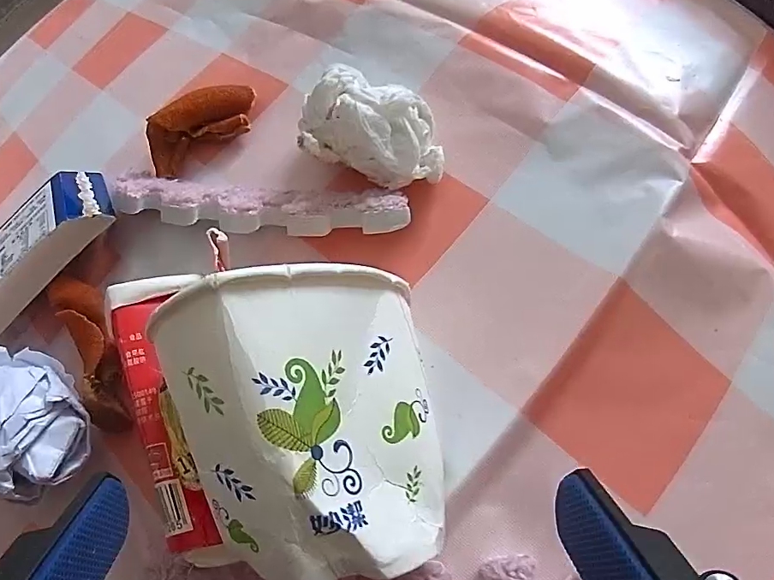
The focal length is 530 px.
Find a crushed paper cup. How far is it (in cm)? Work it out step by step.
Position in the image: (294, 377)
Opposite edges: (268, 266), (336, 579)
Apparent size = √((336 − 268)² + (579 − 266)²) = 320 px
Actual size ≈ 7.6 cm
Distance from the camera = focal length × actual size ÷ apparent size = 530 × 7.6 ÷ 320 = 12.6 cm
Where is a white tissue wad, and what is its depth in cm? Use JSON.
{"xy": [376, 130], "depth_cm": 16.8}
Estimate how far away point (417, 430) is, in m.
0.140
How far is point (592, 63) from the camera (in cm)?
18.6
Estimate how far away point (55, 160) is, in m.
0.258
